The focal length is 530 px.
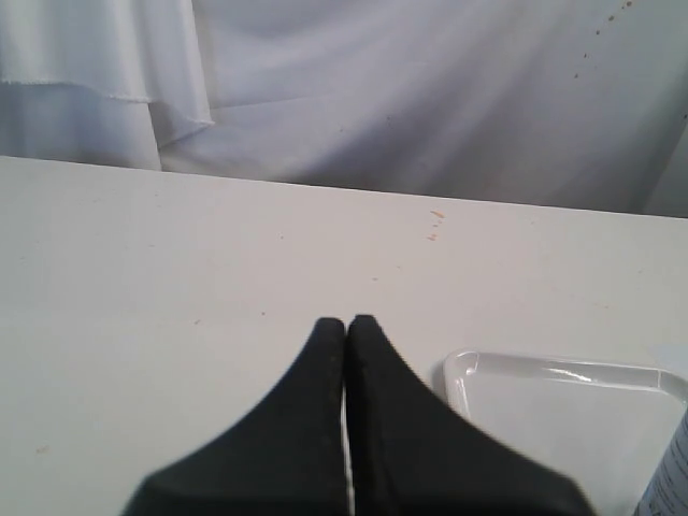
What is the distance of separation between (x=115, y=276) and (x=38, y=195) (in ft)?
0.72

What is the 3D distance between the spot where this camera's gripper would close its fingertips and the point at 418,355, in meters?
0.31

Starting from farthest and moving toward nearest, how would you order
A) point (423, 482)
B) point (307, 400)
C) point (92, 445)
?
point (92, 445) → point (307, 400) → point (423, 482)

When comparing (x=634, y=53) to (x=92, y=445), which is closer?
(x=92, y=445)

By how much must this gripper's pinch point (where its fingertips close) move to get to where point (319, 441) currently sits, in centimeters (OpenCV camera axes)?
(-0.5, -0.6, -5.2)

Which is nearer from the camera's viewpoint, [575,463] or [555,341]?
[575,463]

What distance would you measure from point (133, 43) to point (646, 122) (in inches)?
30.06

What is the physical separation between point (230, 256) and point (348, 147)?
37.1 cm

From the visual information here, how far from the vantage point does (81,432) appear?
1.105 ft

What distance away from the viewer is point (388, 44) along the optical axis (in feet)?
2.51

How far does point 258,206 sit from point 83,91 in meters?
0.36

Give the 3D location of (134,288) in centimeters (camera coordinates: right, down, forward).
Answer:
(-18.5, 4.9, 47.5)

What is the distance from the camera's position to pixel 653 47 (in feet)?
2.48

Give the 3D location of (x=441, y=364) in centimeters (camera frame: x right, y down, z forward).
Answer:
(7.7, 10.2, 41.1)

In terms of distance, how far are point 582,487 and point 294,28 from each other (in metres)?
0.67

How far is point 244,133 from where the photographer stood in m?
0.85

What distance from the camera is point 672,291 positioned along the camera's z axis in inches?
20.84

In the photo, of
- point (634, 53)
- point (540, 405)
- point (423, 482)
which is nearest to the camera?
point (423, 482)

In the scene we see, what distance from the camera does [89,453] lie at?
0.33 meters

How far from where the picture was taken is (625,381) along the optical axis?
16.11 inches

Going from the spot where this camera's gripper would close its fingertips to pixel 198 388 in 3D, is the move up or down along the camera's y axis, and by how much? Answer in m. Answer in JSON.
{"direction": "down", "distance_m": 0.077}

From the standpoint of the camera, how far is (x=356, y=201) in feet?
2.19

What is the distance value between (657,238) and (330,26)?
0.51 meters

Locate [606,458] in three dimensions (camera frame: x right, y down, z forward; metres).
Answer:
(0.171, 0.145, 0.346)

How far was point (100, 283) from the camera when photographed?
478 millimetres

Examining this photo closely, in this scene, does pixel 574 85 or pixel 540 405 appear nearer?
pixel 540 405

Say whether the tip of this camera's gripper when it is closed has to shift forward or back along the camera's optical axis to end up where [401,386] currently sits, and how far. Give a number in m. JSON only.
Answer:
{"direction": "back", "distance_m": 0.034}
